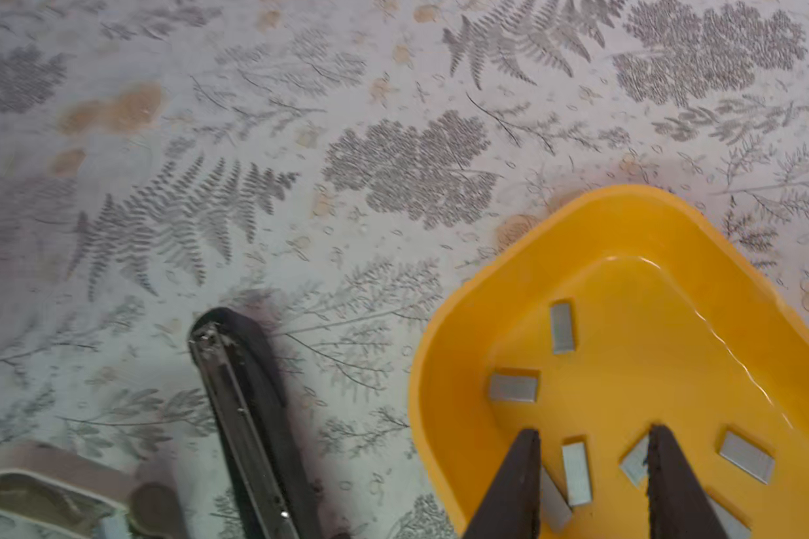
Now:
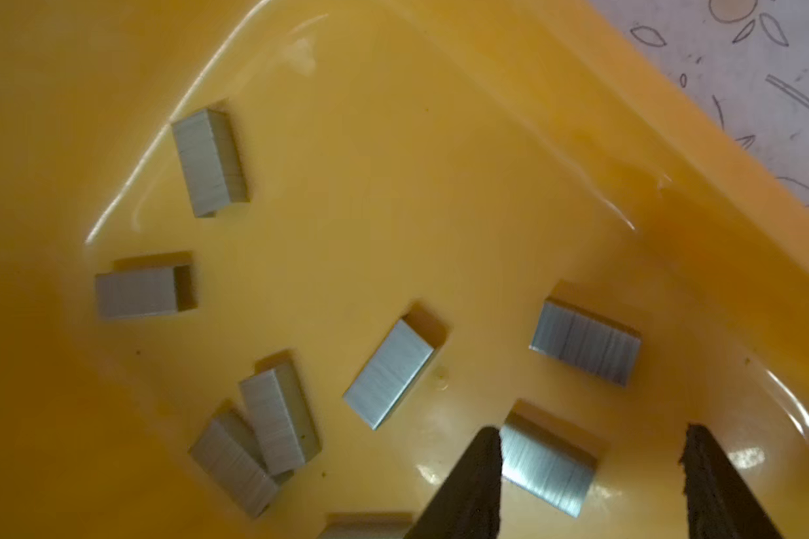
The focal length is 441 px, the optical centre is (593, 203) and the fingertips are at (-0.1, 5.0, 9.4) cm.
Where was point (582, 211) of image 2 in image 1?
[745, 389]
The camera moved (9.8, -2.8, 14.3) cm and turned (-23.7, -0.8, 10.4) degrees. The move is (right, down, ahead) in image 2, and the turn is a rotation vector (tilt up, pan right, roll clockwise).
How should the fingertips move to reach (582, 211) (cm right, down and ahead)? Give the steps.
Same point in image 1: (745, 389)
Lens distortion: small
Without the rotation = (745, 389) rotated by (23.7, 0.8, -10.4) degrees = (755, 170)
Parallax in x = 755 − 582 = 173 px
Pixels from centre = 755 − 593 = 162 px
Depth = (focal length × move right − pixels from centre × move ahead) / parallax = (441 × 9.8 − 162 × 14.3) / 173 = (4321.8 − 2316.6) / 173 = 2005.2 / 173 = 11.6 cm
Right of the camera = (x − centre x) × depth / focal length = (582 − 593) × 11.6 / 441 = -0.3 cm
Down from the camera = (y − centre y) × depth / focal length = (211 − 203) × 11.6 / 441 = 0.2 cm
Offset = (right, down, depth) − fingertips = (-0.3, 0.2, 11.6) − (-0.1, 5.0, 9.4) = (-0.2, -4.8, 2.2) cm
Would the fingertips close on that exact spot? no
